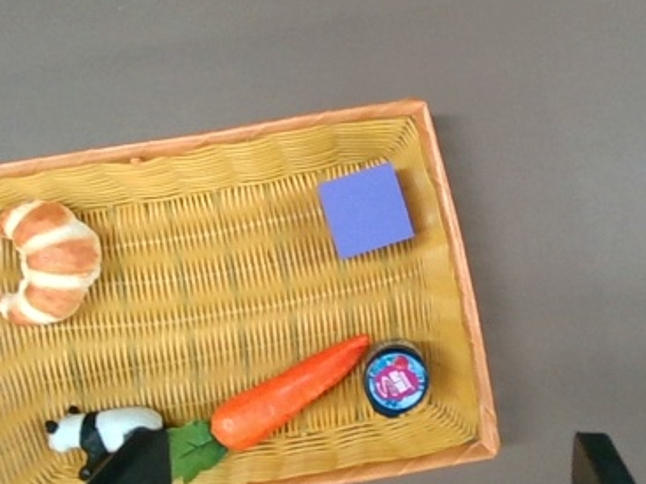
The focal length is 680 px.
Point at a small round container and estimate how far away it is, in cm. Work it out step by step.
Location: (396, 379)
Edges: (396, 345), (396, 416)
Span in the image = 416 - 345 = 71 px
Physical span ≈ 5.1 cm
Depth = focal length * physical span / span in the image = 680 * 5.1 / 71 = 48.8 cm
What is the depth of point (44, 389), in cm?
56.0
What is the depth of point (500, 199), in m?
0.597
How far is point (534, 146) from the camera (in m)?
0.601
